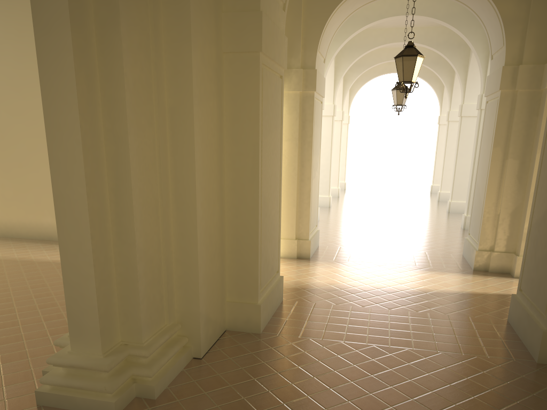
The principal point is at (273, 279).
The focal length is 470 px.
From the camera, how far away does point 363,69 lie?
21.1m

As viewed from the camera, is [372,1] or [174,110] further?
[372,1]

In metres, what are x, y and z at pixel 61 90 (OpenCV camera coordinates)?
(-1.81, -1.61, 3.99)

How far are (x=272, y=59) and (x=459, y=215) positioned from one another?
44.0ft

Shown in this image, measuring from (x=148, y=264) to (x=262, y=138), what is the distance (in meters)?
2.26

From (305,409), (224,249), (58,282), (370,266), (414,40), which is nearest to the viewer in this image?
(305,409)

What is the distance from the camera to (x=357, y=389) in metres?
5.06

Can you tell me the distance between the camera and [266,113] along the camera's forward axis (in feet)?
19.9

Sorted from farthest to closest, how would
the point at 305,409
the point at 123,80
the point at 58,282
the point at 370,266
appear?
1. the point at 370,266
2. the point at 58,282
3. the point at 305,409
4. the point at 123,80

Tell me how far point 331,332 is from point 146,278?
9.26ft

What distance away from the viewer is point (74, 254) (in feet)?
14.4

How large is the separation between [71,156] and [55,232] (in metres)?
8.84

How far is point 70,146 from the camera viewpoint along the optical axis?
411cm

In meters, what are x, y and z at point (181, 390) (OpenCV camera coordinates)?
(-0.98, 1.18, 4.98)

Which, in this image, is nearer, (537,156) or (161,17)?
(161,17)

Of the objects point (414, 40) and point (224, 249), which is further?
point (414, 40)

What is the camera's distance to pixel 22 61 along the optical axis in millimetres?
11008

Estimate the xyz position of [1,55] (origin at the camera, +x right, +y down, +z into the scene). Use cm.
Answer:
(-644, -531, 1109)

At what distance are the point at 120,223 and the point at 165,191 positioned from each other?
0.72m

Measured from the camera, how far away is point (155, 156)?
4.86 m

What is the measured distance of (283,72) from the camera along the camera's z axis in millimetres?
6801

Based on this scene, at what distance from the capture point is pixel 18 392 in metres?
4.89

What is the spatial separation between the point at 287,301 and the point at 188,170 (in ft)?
10.9
